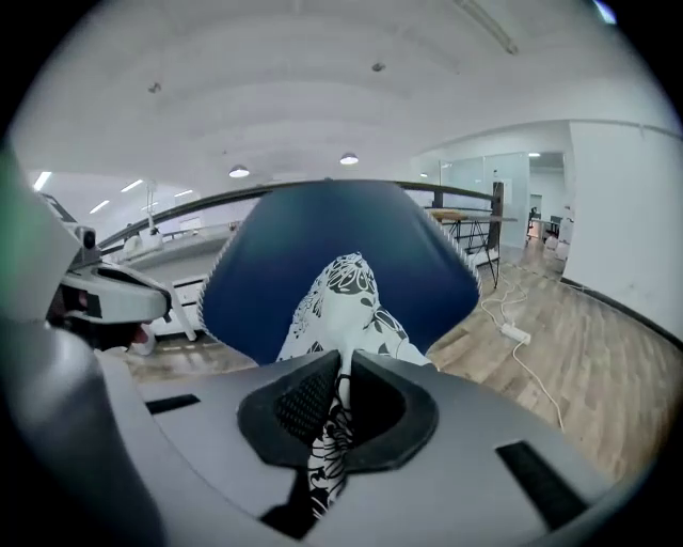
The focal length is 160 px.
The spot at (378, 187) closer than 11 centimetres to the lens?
Nope
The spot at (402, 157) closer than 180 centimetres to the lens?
Nope
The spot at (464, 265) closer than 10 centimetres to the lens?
Nope
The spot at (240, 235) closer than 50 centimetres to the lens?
Yep
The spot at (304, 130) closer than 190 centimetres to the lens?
Nope
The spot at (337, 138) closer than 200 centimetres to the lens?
Nope
